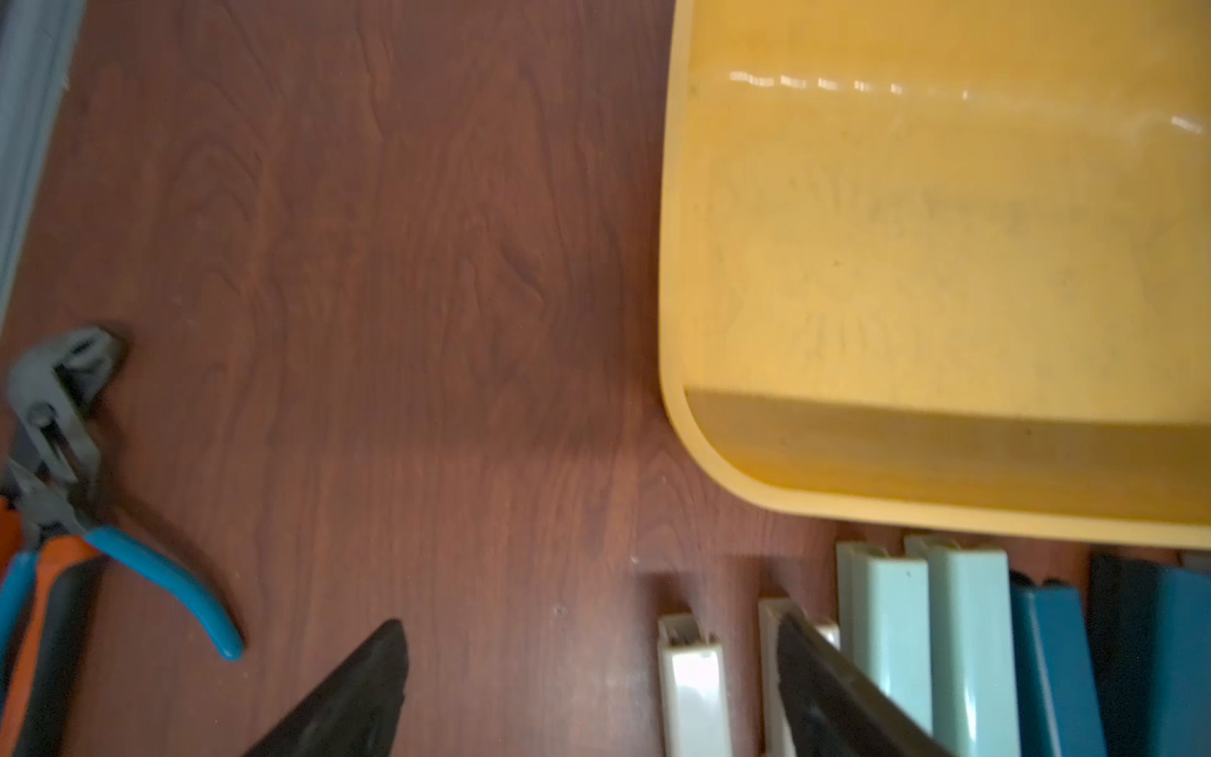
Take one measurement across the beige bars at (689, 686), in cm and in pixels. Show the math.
True size ≈ 2.7 cm
Edges: (660, 688), (725, 684)
Size in the image = sqrt((725 - 660)^2 + (688 - 684)^2) = 65 px
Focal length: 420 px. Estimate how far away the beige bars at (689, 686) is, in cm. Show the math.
Depth = focal length * true size / size in the image = 420 * 2.7 / 65 = 17.4 cm
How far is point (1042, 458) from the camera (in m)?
0.228
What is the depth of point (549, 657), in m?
0.212
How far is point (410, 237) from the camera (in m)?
0.239
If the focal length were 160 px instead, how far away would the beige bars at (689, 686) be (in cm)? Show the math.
Depth = focal length * true size / size in the image = 160 * 2.7 / 65 = 6.6 cm
